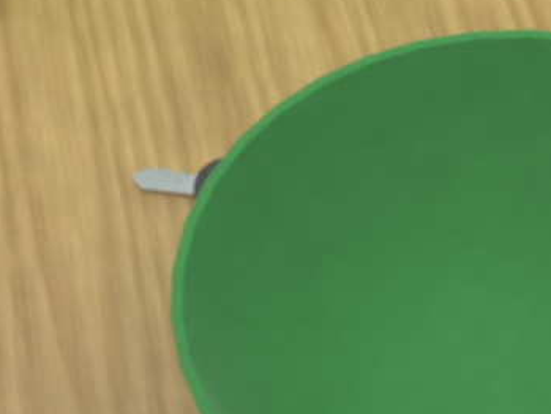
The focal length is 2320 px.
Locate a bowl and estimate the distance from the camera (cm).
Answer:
[515, 308], 63.7 cm

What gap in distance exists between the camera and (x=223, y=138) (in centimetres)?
69.0

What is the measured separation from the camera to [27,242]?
668mm

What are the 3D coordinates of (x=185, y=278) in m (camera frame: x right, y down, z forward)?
(-0.023, 0.018, 0.586)

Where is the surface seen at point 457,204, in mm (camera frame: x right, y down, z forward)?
(51, -1, 647)

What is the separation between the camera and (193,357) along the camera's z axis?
22.50 inches

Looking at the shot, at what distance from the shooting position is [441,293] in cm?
64.1

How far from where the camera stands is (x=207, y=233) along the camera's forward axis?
0.601 m

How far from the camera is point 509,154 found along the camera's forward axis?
0.646m

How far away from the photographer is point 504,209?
0.647 meters

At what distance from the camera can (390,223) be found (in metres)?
0.642
